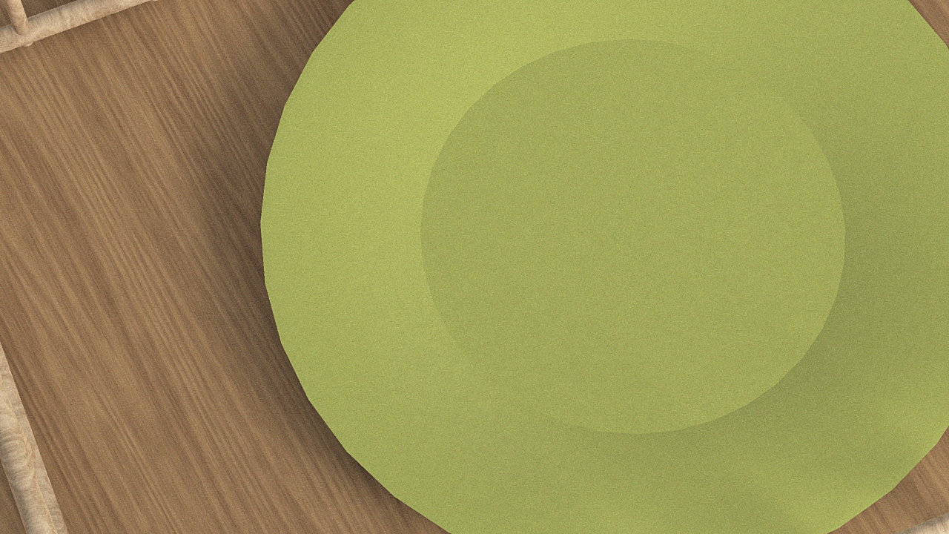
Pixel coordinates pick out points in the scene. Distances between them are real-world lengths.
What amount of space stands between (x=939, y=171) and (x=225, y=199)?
0.23m

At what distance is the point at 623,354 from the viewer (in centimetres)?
93.4

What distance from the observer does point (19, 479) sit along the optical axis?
2.743ft

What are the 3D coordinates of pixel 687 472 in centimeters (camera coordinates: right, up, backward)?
(6.7, -6.4, -91.4)

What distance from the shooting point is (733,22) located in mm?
971

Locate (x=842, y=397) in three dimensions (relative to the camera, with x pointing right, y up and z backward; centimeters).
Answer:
(11.6, -4.1, -92.2)

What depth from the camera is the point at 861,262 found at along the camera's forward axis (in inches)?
37.11

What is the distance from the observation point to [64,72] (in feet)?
3.20

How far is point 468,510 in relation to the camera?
905 mm

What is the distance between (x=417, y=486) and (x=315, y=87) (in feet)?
0.46

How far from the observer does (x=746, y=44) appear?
3.183ft

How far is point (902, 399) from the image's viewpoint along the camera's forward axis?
3.012 feet

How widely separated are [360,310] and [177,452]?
7.3 cm

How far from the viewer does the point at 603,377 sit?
3.056ft

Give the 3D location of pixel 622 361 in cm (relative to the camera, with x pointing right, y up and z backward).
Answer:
(4.7, -3.0, -93.3)

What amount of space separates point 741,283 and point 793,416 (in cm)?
4.9

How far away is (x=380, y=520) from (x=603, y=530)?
0.233 feet

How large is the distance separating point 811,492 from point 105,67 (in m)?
0.27
